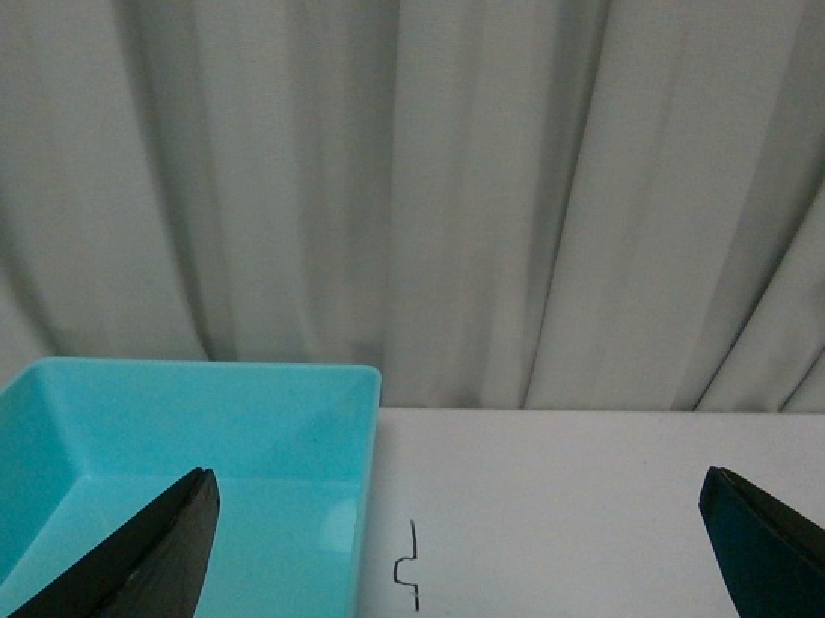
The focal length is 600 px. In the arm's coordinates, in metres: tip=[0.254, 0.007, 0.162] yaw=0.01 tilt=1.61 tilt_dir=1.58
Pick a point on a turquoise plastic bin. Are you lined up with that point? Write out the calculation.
Turquoise plastic bin: at (83, 439)
Spot straight below the gripper: below the image
Error right in the image ≈ -0.234 m
Error up in the image ≈ 0.280 m
Image right, in the arm's axes = (cos(yaw), sin(yaw)) = (cos(0.01), sin(0.01)) = (1.000, 0.010)
Image up, in the arm's axes = (-sin(yaw), cos(yaw)) = (-0.010, 1.000)
Move = error right · image right + error up · image up = -0.234 · (1.000, 0.010) + 0.280 · (-0.010, 1.000) = (-0.237, 0.278) m
Target = tip + move = (0.254, 0.007) + (-0.237, 0.278) = (0.017, 0.285) m
Length of the move = √((-0.237)² + 0.278²) = 0.365 m
Lined up (within 0.02 m)? 0.365 ≥ 0.02, so no
